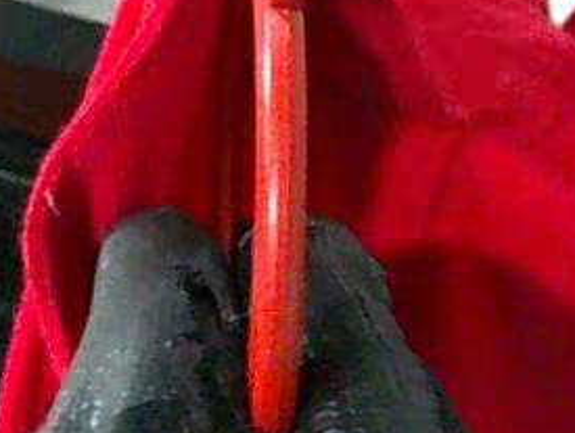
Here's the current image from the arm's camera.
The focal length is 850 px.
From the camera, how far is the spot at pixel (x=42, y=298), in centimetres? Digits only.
9.3
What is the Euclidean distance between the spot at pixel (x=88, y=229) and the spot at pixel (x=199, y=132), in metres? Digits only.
0.019
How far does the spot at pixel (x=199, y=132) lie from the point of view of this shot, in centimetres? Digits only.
10.3
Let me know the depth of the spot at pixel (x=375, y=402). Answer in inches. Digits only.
2.5
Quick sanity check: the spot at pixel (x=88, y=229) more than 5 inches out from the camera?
no
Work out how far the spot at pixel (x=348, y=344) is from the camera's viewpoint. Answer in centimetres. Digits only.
6.9
